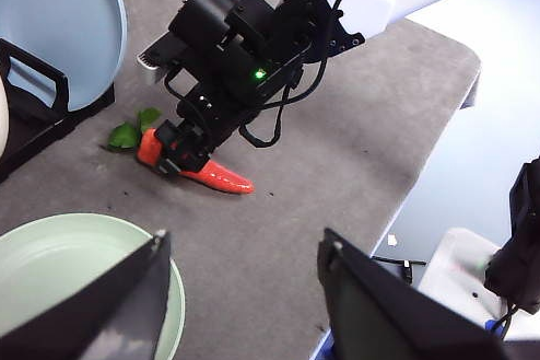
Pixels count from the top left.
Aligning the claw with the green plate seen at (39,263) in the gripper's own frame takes 8 in to the left and 8 in down.
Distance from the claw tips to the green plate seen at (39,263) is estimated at 16 in.
